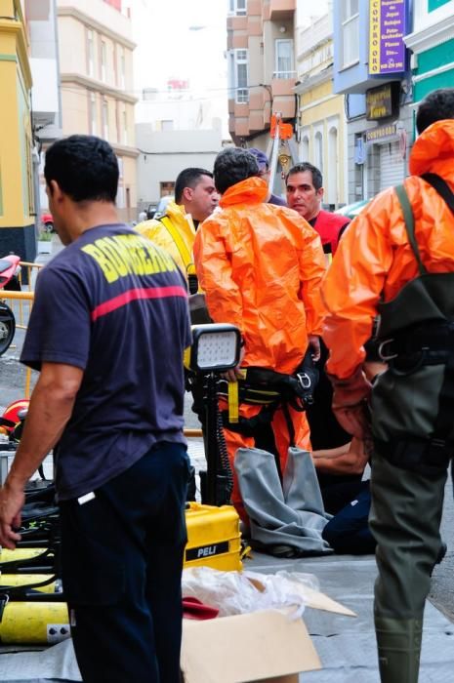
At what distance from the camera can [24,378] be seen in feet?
66.2

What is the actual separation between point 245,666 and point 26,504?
7.92 ft

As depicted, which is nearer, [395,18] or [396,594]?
[396,594]

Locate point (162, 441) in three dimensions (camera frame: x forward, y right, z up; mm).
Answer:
(5321, -175, -272)

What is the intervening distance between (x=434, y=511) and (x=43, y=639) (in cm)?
212

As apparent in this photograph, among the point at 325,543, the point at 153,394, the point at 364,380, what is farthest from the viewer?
the point at 325,543

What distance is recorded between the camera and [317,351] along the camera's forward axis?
10635 millimetres

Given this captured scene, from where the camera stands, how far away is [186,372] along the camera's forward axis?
10161 mm

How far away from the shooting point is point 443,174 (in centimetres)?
600

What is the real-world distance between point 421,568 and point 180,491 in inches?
35.0

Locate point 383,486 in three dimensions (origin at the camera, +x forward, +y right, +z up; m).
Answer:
(5.94, 0.47, -0.44)

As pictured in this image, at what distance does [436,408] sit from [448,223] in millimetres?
551

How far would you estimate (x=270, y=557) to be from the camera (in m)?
9.64

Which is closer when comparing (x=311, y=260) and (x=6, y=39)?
(x=311, y=260)

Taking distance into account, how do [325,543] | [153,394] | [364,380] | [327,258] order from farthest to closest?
[327,258], [325,543], [364,380], [153,394]

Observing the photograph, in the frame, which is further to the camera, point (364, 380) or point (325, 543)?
point (325, 543)

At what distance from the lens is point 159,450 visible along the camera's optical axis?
5.30m

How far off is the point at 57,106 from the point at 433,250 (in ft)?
199

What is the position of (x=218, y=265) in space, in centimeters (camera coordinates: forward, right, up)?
(980, -4, 38)

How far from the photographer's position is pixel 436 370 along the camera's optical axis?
5.78 m

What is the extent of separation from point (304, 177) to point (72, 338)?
7.73m

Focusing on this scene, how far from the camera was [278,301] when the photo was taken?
394 inches

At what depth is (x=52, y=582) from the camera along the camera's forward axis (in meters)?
7.53
